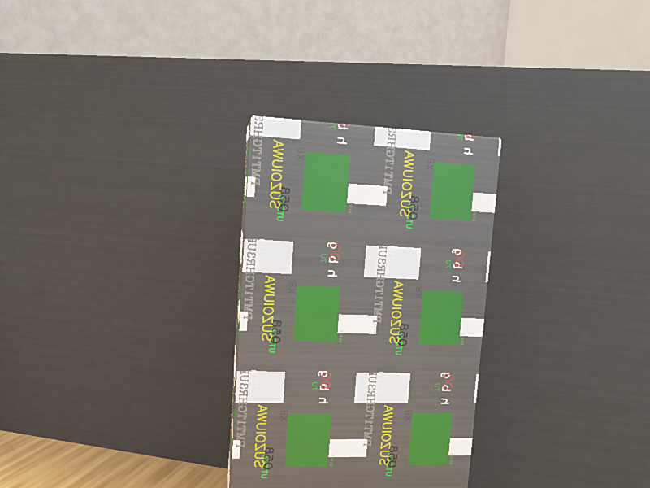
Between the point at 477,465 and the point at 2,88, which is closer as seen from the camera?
the point at 477,465

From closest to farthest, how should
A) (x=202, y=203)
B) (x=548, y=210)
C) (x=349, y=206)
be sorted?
1. (x=349, y=206)
2. (x=548, y=210)
3. (x=202, y=203)

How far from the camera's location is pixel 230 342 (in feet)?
1.025

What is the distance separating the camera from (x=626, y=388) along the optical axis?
27.5 cm

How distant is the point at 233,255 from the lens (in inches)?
12.13

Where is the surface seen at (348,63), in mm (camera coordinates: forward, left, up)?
(288, -12, 89)

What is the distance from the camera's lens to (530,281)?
0.279 metres

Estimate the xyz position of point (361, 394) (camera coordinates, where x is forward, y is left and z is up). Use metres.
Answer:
(0.228, -0.015, -0.059)

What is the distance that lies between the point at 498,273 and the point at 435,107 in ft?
0.283

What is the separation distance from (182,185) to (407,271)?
0.144m

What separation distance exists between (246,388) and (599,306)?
170mm

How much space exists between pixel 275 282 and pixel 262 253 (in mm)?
12

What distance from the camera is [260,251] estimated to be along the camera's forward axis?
8.45 inches

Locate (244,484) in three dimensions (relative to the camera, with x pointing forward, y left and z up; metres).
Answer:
(0.223, 0.031, -0.093)

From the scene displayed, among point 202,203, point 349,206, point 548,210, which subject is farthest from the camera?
point 202,203

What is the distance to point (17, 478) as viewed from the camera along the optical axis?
29.4 cm

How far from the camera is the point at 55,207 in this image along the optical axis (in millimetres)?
327

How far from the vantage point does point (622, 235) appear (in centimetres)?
26.9

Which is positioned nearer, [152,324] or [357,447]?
[357,447]

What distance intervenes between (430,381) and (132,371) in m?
0.178

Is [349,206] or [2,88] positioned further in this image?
[2,88]

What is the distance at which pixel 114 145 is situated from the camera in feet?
1.038

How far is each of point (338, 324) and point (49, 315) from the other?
0.649 ft
